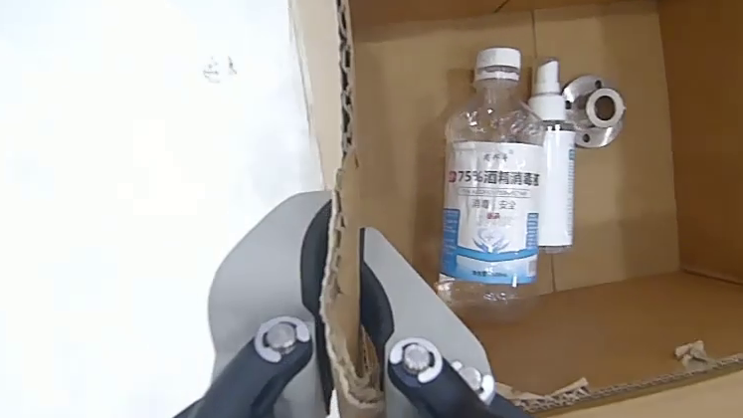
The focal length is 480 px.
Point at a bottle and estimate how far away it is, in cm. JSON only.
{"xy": [493, 133], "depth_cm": 31.9}
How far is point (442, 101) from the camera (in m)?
0.358
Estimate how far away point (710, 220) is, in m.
0.353
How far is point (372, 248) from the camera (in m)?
0.124
